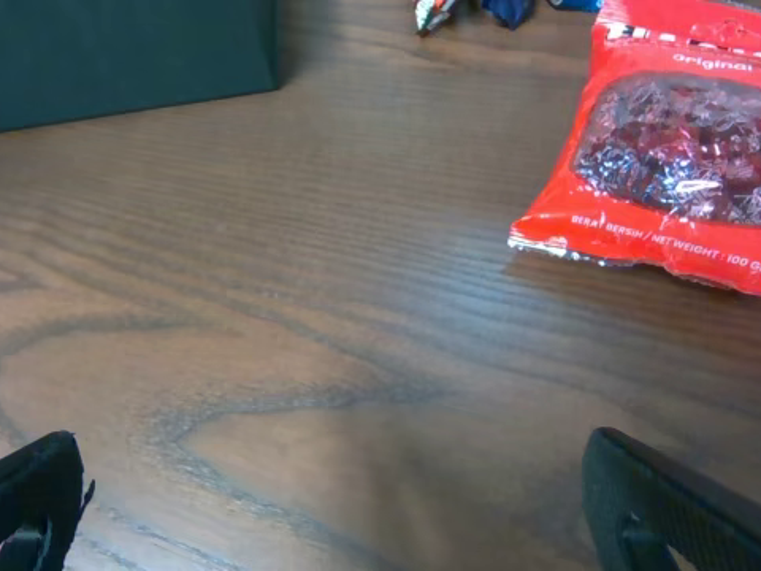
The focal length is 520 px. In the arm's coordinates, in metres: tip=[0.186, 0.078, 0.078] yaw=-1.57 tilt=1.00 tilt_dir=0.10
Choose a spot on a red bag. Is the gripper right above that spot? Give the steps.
Red bag: pixel (688, 191)
Spot straight below the gripper: (364, 532)
Error right in the image: about 0.121 m
Error up in the image: about 0.103 m
Image right, in the arm's axes = (cos(yaw), sin(yaw)) = (cos(-1.57), sin(-1.57)) = (0.001, -1.000)
Image up, in the arm's axes = (-sin(yaw), cos(yaw)) = (1.000, 0.001)
Move = error right * image right + error up * image up = 0.121 * (0.001, -1.000) + 0.103 * (1.000, 0.001) = (0.103, -0.121) m
New position = tip + move = (0.186, 0.078) + (0.103, -0.121) = (0.289, -0.043) m
Length of the move = sqrt(0.103^2 + (-0.121)^2) = 0.159 m
Lined up (within 0.02 m)? 0.159 >= 0.02, so no
